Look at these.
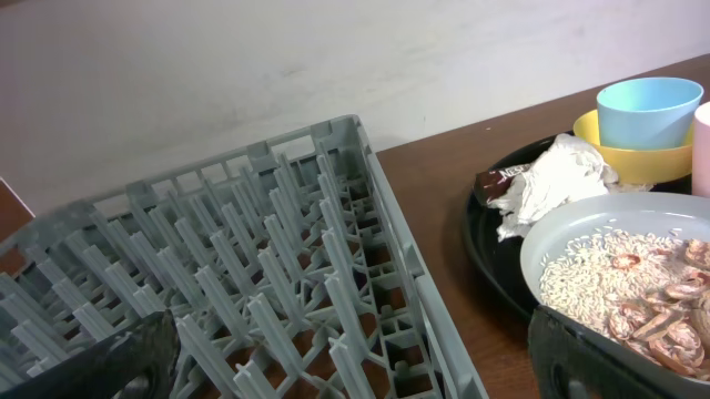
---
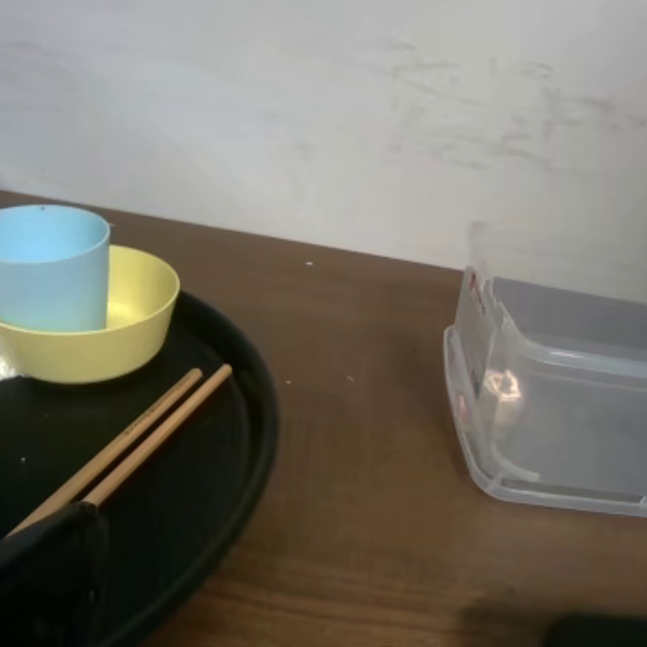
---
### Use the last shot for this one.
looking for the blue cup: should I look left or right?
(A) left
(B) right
A

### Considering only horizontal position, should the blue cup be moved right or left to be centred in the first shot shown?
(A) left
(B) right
A

